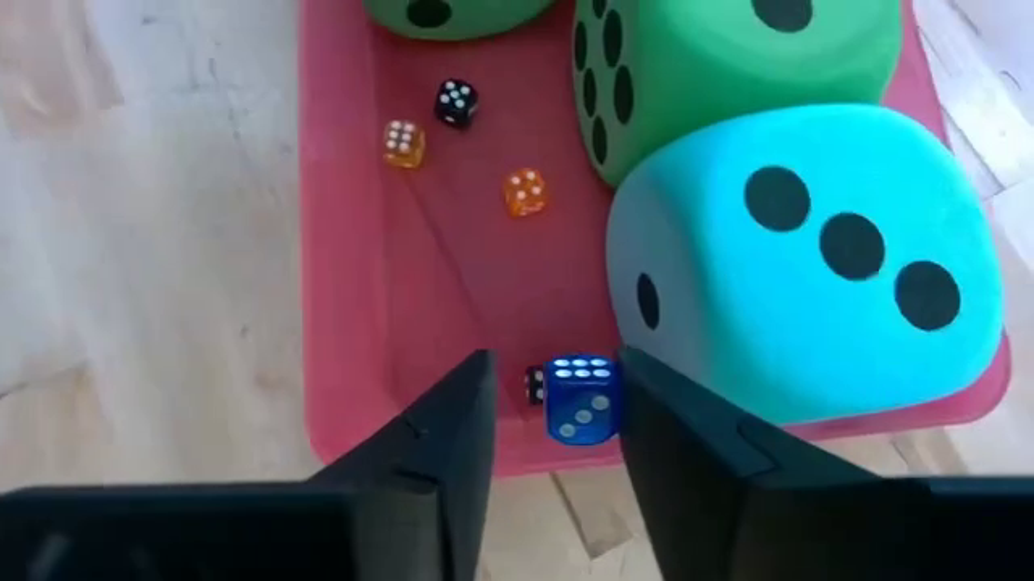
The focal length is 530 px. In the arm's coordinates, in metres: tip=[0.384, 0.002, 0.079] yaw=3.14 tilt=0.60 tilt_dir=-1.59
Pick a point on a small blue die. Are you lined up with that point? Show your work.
Small blue die: at (584, 376)
Where the gripper would land, going straight down: (565, 378)
Offset right in the picture ≈ 0.003 m
Offset up in the picture ≈ -0.001 m
Picture right, in the arm's axes = (cos(yaw), sin(yaw)) = (cos(3.14), sin(3.14)) = (-1.000, 0.002)
Picture up, in the arm's axes = (-sin(yaw), cos(yaw)) = (-0.002, -1.000)
Move = offset right × picture right + offset up × picture up = 0.003 × (-1.000, 0.002) + (-0.001) × (-0.002, -1.000) = (-0.003, 0.001) m
Target = tip + move = (0.384, 0.002) + (-0.003, 0.001) = (0.381, 0.003) m
Distance to move = √((-0.003)² + 0.001²) = 0.003 m
Lined up (within 0.02 m)? 0.003 < 0.02, so yes
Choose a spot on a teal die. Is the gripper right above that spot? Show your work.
Teal die: at (802, 263)
Where the gripper would land, going straight down: (565, 378)
Offset right in the picture ≈ 0.059 m
Offset up in the picture ≈ 0.028 m
Picture right, in the arm's axes = (cos(yaw), sin(yaw)) = (cos(3.14), sin(3.14)) = (-1.000, 0.002)
Picture up, in the arm's axes = (-sin(yaw), cos(yaw)) = (-0.002, -1.000)
Move = offset right × picture right + offset up × picture up = 0.059 × (-1.000, 0.002) + 0.028 × (-0.002, -1.000) = (-0.059, -0.028) m
Target = tip + move = (0.384, 0.002) + (-0.059, -0.028) = (0.325, -0.026) m
Distance to move = √((-0.059)² + (-0.028)²) = 0.065 m
Lined up (within 0.02 m)? 0.065 ≥ 0.02, so no
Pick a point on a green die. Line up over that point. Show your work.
Green die: at (687, 63)
Where the gripper would land, going straight down: (565, 378)
Offset right in the picture ≈ 0.035 m
Offset up in the picture ≈ 0.082 m
Picture right, in the arm's axes = (cos(yaw), sin(yaw)) = (cos(3.14), sin(3.14)) = (-1.000, 0.002)
Picture up, in the arm's axes = (-sin(yaw), cos(yaw)) = (-0.002, -1.000)
Move = offset right × picture right + offset up × picture up = 0.035 × (-1.000, 0.002) + 0.082 × (-0.002, -1.000) = (-0.035, -0.082) m
Target = tip + move = (0.384, 0.002) + (-0.035, -0.082) = (0.349, -0.080) m
Distance to move = √((-0.035)² + (-0.082)²) = 0.089 m
Lined up before the move (within 0.02 m)? 0.089 ≥ 0.02, so no
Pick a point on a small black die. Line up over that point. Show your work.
Small black die: at (458, 94)
Where the gripper would land, going straight down: (565, 378)
Offset right in the picture ≈ -0.031 m
Offset up in the picture ≈ 0.113 m
Picture right, in the arm's axes = (cos(yaw), sin(yaw)) = (cos(3.14), sin(3.14)) = (-1.000, 0.002)
Picture up, in the arm's axes = (-sin(yaw), cos(yaw)) = (-0.002, -1.000)
Move = offset right × picture right + offset up × picture up = -0.031 × (-1.000, 0.002) + 0.113 × (-0.002, -1.000) = (0.031, -0.113) m
Target = tip + move = (0.384, 0.002) + (0.031, -0.113) = (0.415, -0.111) m
Distance to move = √(0.031² + (-0.113)²) = 0.117 m
Lined up before the move (within 0.02 m)? 0.117 ≥ 0.02, so no
